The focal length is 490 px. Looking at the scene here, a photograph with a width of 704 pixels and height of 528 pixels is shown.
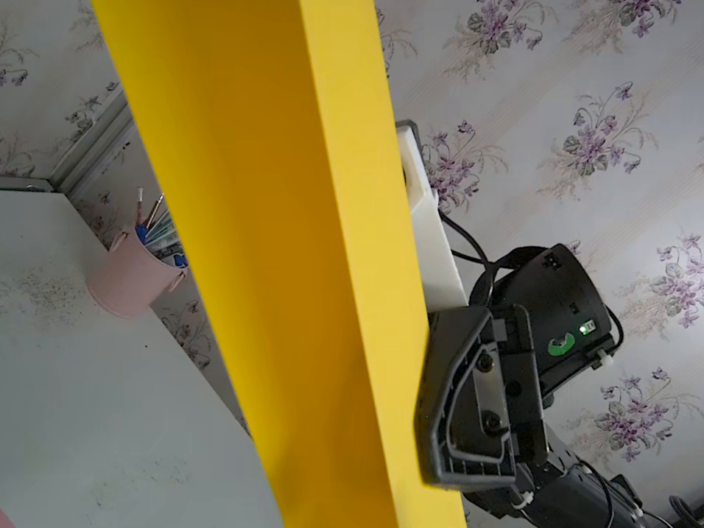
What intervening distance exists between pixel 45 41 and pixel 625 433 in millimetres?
963

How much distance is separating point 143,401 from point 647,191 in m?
0.764

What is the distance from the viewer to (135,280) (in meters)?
0.749

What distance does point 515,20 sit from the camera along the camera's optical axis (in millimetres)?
724

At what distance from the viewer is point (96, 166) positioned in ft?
2.996

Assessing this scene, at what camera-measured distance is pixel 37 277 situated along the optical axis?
2.321ft

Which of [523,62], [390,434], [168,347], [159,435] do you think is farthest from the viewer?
[168,347]

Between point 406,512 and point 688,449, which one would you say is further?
point 688,449

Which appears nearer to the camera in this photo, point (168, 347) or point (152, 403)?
point (152, 403)

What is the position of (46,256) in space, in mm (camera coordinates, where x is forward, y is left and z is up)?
(744, 429, 6)

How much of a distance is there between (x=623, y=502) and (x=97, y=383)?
2.041ft

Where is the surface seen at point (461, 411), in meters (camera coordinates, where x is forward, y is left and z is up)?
(0.169, -0.039, -0.049)

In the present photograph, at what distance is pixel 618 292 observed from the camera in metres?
0.704

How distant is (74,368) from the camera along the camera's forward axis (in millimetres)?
654

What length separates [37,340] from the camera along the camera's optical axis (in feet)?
2.099

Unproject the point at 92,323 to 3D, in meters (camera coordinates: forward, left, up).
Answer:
(0.726, 0.361, -0.081)

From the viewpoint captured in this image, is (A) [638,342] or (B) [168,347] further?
(B) [168,347]

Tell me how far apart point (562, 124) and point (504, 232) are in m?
0.165

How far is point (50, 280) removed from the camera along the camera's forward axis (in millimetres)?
721

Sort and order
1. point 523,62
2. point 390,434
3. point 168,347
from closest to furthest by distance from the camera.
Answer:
point 390,434, point 523,62, point 168,347

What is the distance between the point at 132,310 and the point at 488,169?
0.577 metres

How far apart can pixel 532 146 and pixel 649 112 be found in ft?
0.539

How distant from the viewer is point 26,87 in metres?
0.737
